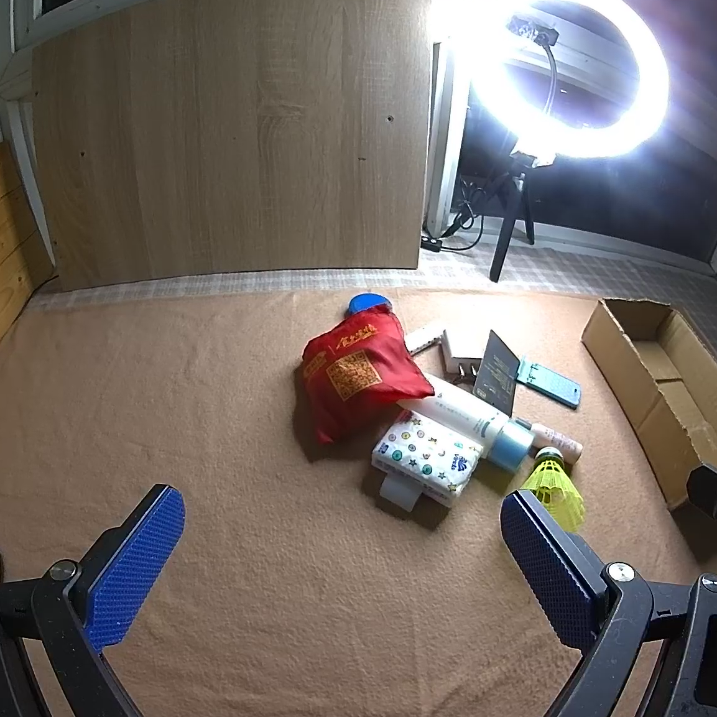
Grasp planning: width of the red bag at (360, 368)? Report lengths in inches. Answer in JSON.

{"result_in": 4}

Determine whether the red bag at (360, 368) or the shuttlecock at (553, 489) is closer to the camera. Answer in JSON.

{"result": "shuttlecock"}

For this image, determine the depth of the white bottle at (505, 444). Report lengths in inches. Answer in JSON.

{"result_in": 11}

